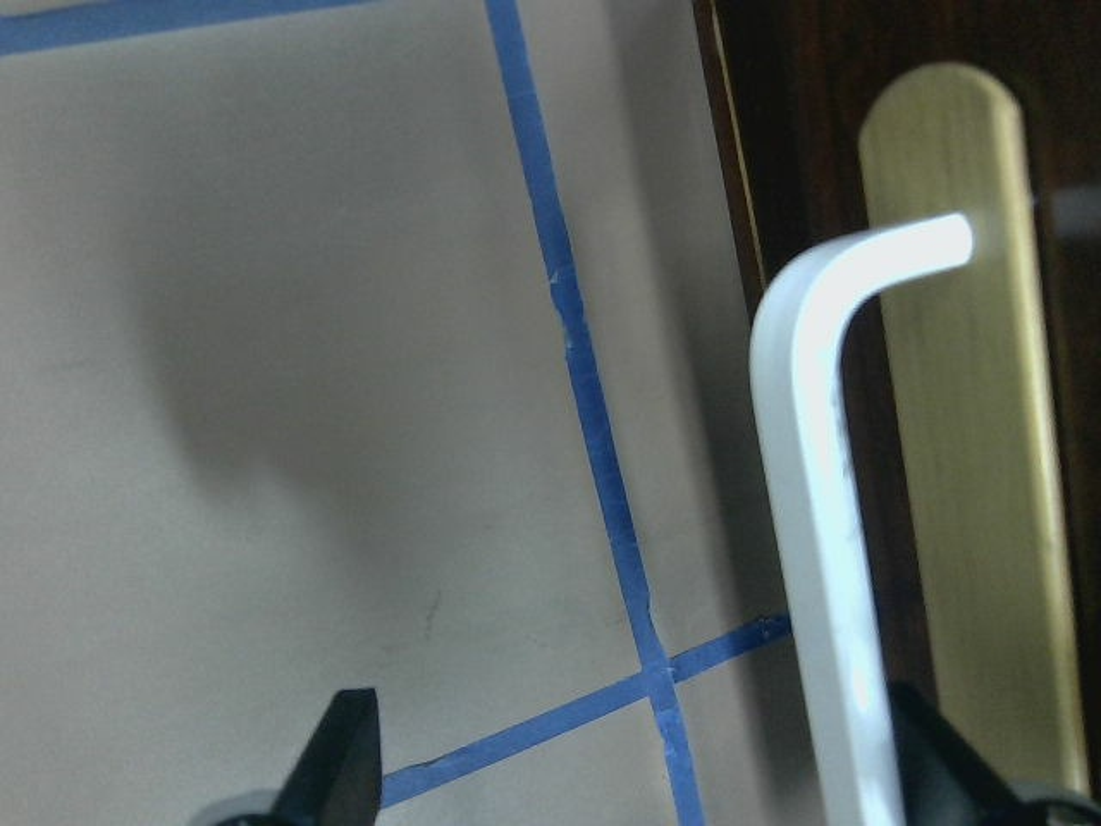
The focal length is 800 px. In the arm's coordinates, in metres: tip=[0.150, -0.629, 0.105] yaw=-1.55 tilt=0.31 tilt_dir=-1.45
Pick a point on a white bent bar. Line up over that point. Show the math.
White bent bar: at (812, 300)
Where the gripper would land: (492, 563)
Gap right in the image ≈ 0.032 m
Gap up in the image ≈ 0.079 m
Image right, in the arm's axes = (cos(yaw), sin(yaw)) = (cos(-1.55), sin(-1.55)) = (0.021, -1.000)
Image up, in the arm's axes = (-sin(yaw), cos(yaw)) = (1.000, 0.021)
Move = gap right · image right + gap up · image up = 0.032 · (0.021, -1.000) + 0.079 · (1.000, 0.021) = (0.080, -0.030) m
Goal = tip + move = (0.150, -0.629) + (0.080, -0.030) = (0.230, -0.659) m
Distance to move = √(0.080² + (-0.030)²) = 0.085 m
Lined up before moving (within 0.02 m)? 0.085 ≥ 0.02, so no
